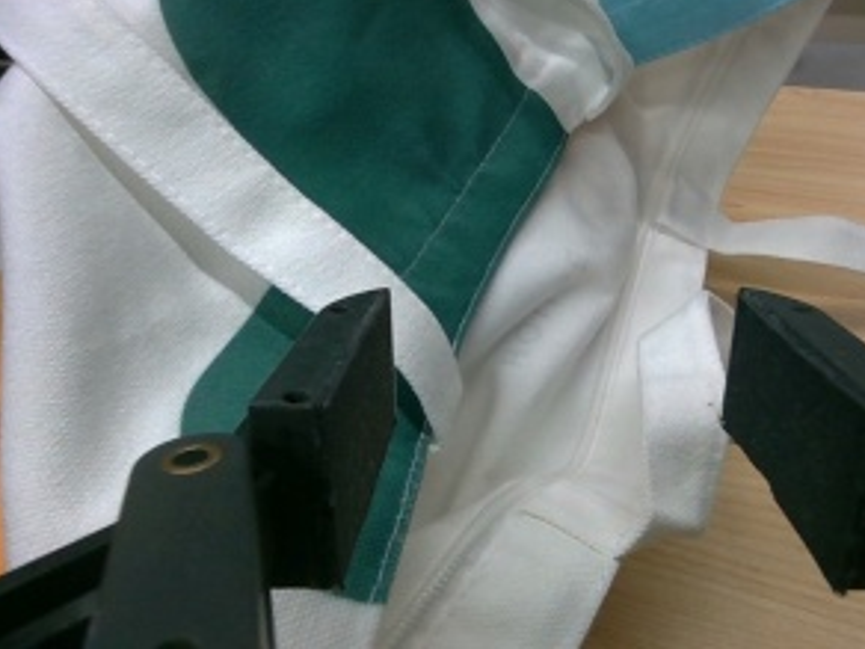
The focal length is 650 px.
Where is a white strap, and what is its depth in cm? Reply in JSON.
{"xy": [119, 93], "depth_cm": 16.8}
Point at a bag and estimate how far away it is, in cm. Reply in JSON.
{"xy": [439, 122], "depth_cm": 22.1}
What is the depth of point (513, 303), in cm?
22.3
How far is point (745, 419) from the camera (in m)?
0.101
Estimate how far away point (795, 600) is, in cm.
19.8
